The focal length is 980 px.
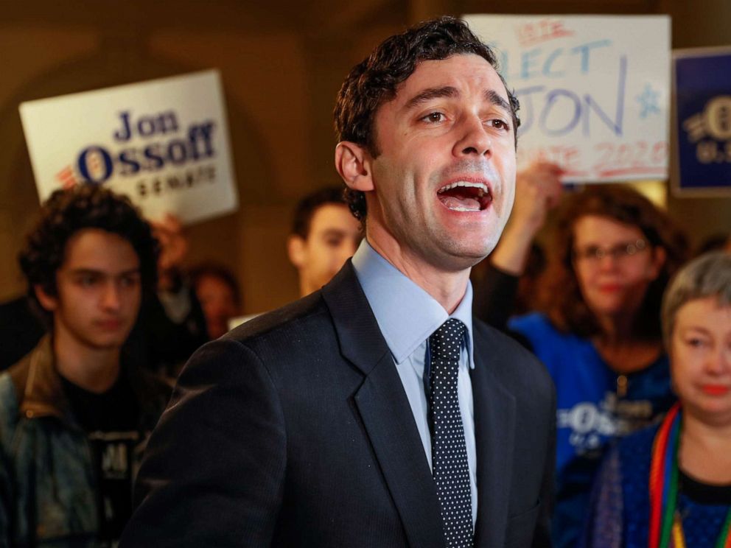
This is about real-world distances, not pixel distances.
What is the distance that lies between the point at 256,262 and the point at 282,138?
1045mm

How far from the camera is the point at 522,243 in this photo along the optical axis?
2.52 metres

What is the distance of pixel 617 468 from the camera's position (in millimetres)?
2279

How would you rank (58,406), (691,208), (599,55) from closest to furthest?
1. (58,406)
2. (599,55)
3. (691,208)

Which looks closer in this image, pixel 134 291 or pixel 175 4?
pixel 134 291

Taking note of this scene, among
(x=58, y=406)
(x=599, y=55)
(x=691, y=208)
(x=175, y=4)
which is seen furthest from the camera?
(x=175, y=4)

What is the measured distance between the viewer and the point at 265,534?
4.20 ft

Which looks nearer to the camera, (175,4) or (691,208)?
(691,208)

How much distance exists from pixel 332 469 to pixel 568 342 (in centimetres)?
149

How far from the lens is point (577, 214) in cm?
289

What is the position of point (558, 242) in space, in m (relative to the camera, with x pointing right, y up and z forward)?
(0.59, 0.10, 2.97)

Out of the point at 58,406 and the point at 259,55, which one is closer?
the point at 58,406

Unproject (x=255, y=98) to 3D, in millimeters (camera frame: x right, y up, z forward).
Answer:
(-898, 1432, 7953)

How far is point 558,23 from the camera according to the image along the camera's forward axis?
8.57 ft

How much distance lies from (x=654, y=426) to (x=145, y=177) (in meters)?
1.67

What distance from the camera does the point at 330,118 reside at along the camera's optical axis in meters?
8.00

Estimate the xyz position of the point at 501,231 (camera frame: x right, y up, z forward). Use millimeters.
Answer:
(203, 63, 1458)

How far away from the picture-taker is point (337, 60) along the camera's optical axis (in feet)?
26.4

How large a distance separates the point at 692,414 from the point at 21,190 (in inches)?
233

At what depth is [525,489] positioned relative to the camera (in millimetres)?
1589

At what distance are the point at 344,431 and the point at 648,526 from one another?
111 cm

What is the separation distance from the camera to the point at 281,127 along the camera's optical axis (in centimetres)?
805

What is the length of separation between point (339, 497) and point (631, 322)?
1625mm
